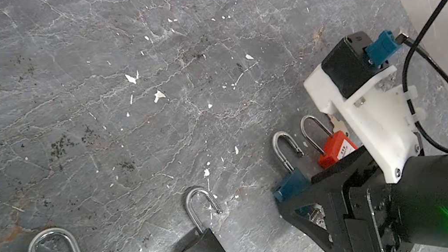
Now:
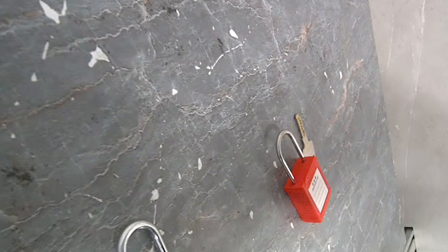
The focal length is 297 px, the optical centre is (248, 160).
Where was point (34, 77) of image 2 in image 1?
[128, 114]
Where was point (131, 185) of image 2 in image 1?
[190, 167]
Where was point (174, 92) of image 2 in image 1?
[210, 106]
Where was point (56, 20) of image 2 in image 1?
[134, 82]
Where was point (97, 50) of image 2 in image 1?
[158, 92]
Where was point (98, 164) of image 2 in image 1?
[168, 156]
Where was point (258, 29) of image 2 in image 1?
[270, 47]
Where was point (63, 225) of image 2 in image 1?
[153, 192]
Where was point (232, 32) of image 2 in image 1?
[248, 56]
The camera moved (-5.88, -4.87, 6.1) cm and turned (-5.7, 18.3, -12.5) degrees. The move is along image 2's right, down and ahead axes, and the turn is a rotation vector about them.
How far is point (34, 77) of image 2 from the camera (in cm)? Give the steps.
Match in image 1: (128, 114)
Lens distortion: small, but non-square pixels can throw off triangulation
Depth by eye ≈ 12.7 cm
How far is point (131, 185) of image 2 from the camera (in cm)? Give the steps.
Match in image 1: (190, 167)
Lens distortion: small
Without the rotation = (190, 167) rotated by (5.7, -18.3, 12.5) degrees = (84, 111)
Disparity in y = 111 - 185 = -74 px
Pixels from centre = 111 - 160 = -49 px
Depth = (focal length · move down - pixels from centre · move ahead) / disparity = (297 · (-4.87) - (-49) · 6.1) / (-74) = (-1446.39 - (-298.9)) / (-74) = -1147.49 / (-74) = 15.5 cm
